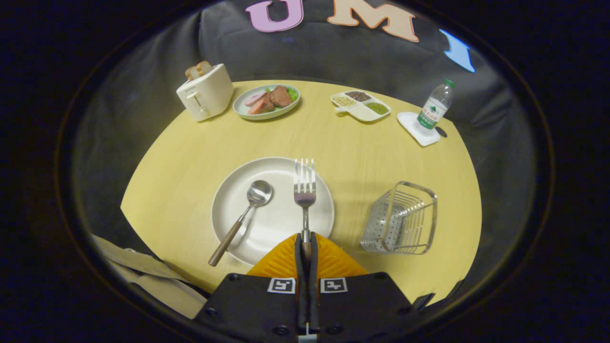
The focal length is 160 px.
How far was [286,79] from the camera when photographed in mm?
634

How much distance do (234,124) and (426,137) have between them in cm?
58.8

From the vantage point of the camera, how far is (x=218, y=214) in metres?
0.25

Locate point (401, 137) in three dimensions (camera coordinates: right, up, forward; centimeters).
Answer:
(26.1, 12.8, 36.6)

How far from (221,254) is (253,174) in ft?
0.61

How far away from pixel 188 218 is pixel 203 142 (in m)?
0.26

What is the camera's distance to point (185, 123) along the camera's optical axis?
440 mm

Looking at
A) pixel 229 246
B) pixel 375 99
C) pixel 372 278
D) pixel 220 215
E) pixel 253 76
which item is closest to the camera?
pixel 372 278

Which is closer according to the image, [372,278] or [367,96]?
[372,278]

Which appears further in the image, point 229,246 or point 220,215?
point 220,215

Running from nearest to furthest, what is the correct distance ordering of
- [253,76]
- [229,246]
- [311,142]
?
1. [229,246]
2. [311,142]
3. [253,76]

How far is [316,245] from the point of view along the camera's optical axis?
11.6 centimetres

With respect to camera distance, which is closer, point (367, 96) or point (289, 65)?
point (367, 96)

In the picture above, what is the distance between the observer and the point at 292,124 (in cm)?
40.0

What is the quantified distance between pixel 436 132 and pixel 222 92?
73.5 centimetres

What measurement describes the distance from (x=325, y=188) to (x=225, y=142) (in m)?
0.30

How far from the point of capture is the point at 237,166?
1.084 feet

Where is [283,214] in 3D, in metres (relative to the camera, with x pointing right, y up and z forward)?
(-0.043, -0.075, 0.268)

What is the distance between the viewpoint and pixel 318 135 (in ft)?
1.24

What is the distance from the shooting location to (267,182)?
0.948ft

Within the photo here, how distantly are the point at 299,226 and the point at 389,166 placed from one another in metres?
0.24

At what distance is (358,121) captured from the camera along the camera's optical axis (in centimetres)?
40.2

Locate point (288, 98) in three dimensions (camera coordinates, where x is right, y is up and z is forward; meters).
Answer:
(-0.060, 0.282, 0.422)
